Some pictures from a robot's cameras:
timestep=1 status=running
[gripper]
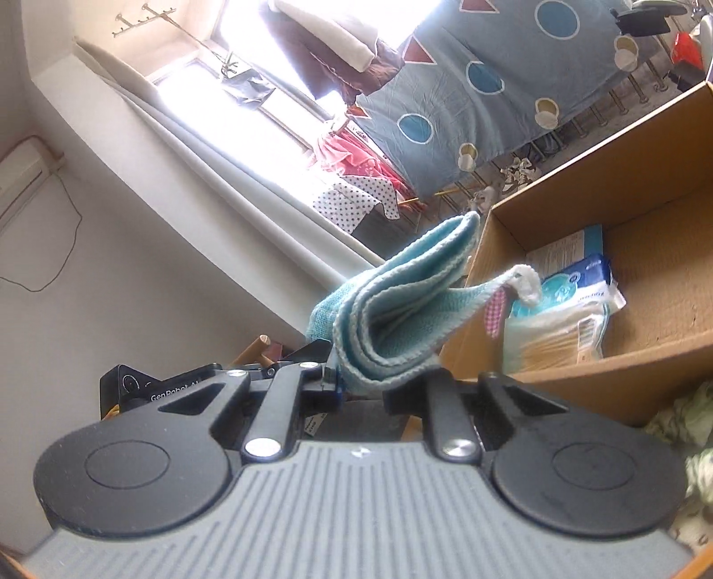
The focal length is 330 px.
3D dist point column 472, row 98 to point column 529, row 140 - 0.39 m.
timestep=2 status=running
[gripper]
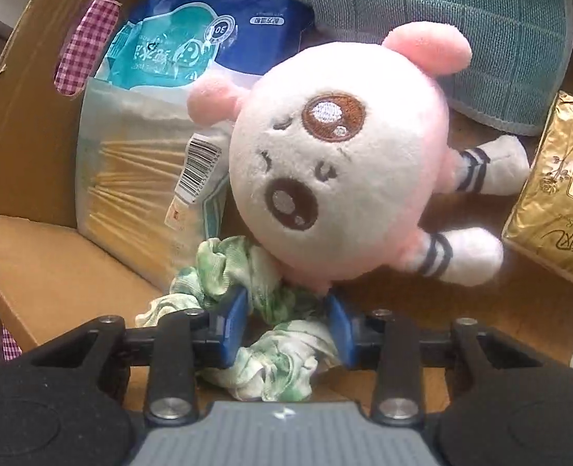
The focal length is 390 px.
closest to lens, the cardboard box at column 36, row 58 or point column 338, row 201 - Point column 338, row 201.
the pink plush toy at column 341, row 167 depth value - 0.13 m.
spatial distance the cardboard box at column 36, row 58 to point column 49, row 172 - 0.09 m.
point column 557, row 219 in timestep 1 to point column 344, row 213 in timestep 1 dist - 1.33 m.
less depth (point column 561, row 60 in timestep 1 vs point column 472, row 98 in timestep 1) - Point column 561, row 60 in timestep 1.
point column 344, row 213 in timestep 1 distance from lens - 1.67 m.
